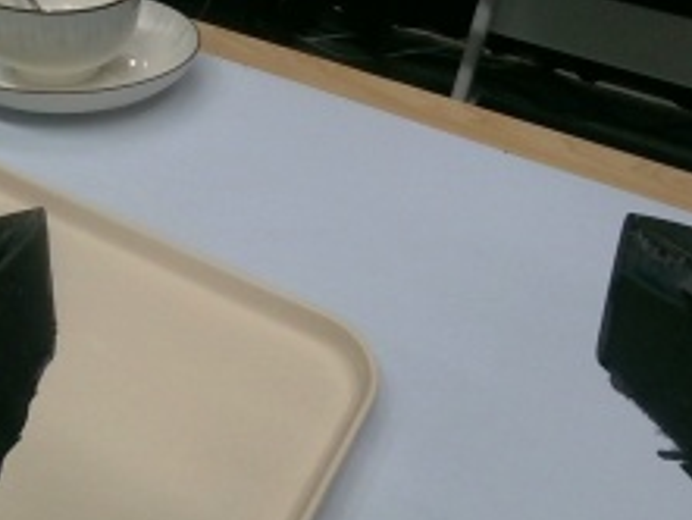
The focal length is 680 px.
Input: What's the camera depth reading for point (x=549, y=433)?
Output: 28.8 cm
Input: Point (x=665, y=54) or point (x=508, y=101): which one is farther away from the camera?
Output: point (x=508, y=101)
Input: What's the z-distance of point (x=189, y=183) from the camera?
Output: 37.7 cm
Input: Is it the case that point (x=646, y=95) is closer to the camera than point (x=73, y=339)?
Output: no
